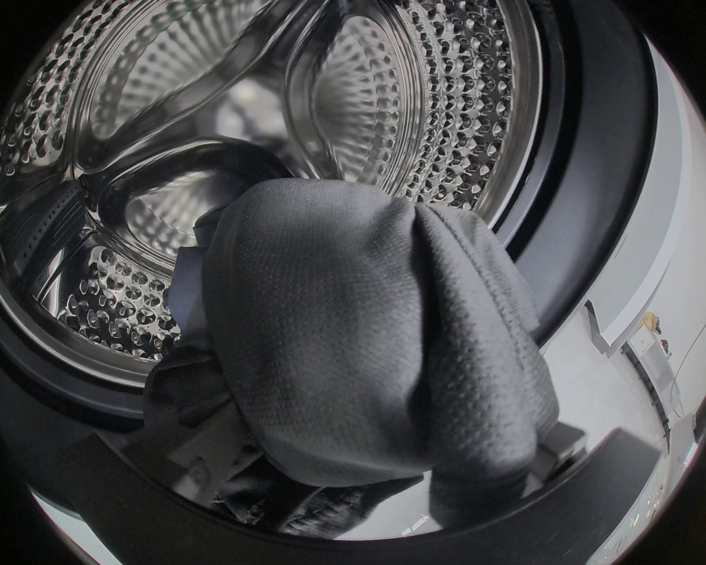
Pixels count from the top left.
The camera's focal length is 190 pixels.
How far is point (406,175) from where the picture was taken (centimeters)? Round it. 29
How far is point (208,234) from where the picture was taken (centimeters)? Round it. 21
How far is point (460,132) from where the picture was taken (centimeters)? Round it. 19
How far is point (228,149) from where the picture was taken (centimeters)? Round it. 16
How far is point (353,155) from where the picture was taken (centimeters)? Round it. 26
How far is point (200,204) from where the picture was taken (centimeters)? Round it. 21
